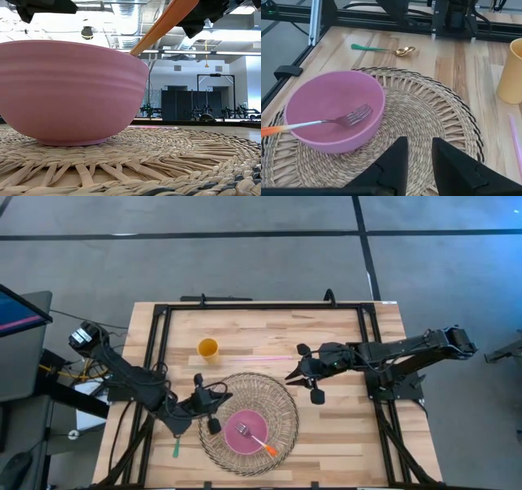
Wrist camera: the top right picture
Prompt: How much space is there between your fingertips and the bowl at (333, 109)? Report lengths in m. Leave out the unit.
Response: 0.285

